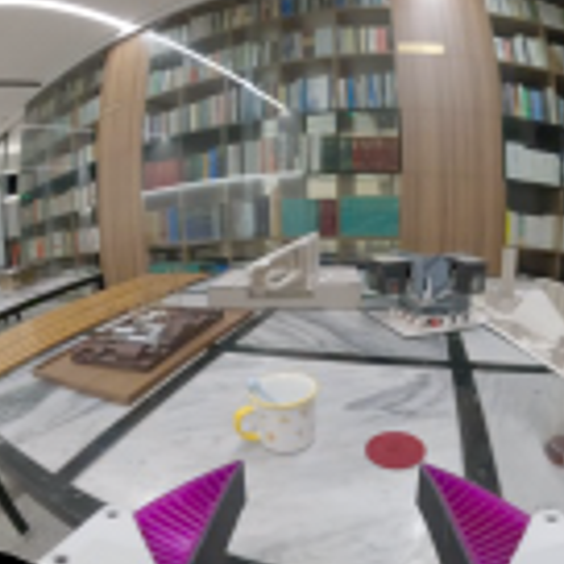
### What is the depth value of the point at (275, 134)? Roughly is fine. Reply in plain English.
The z-distance from the camera to the point at (275, 134) is 2.7 m.

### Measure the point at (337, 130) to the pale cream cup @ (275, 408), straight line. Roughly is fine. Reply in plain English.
The distance from the point at (337, 130) to the pale cream cup @ (275, 408) is 2.6 m.

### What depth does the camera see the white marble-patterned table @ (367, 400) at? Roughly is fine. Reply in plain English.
The white marble-patterned table @ (367, 400) is at a depth of 0.6 m.

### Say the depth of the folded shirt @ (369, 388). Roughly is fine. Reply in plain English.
This photo doesn't show any folded shirt.

